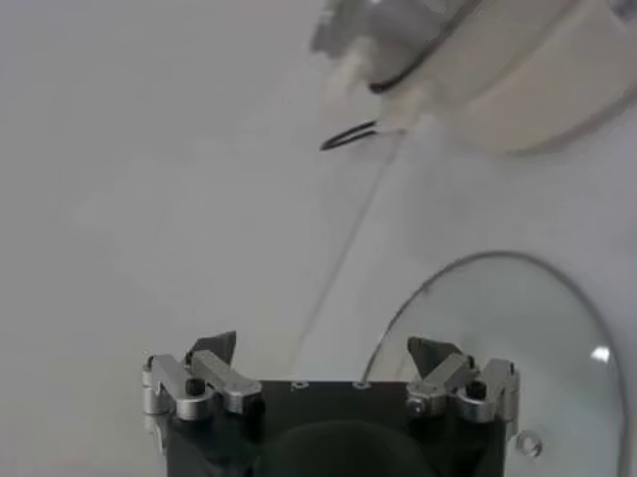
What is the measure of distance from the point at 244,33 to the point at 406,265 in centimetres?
40.2

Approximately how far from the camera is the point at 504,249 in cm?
38.1

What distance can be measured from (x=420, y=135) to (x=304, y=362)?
38.7 cm

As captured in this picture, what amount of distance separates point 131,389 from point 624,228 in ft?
2.165

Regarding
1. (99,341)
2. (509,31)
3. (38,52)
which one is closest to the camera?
(509,31)

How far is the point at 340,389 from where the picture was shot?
0.545ft

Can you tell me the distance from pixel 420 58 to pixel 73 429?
700 mm

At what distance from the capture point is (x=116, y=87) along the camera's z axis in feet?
1.930

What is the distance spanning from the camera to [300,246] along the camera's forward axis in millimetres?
688

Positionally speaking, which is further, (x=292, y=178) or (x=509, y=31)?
(x=292, y=178)

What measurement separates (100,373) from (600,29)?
0.716m

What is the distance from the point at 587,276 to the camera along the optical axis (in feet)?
0.978

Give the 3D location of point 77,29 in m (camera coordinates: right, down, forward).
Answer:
(-0.332, -0.287, 0.568)

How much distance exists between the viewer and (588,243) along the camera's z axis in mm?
309

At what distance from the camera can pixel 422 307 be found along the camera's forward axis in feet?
1.439

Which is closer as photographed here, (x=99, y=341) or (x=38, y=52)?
(x=38, y=52)

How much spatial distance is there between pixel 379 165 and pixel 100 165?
1.398ft

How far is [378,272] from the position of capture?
1.883 ft

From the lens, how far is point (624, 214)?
0.292 meters

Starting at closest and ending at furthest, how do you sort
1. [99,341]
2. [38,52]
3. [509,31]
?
1. [509,31]
2. [38,52]
3. [99,341]

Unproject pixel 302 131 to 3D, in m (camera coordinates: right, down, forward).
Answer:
(-0.025, -0.166, 0.666)

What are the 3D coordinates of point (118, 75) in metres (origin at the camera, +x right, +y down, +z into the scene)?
(-0.282, -0.229, 0.587)
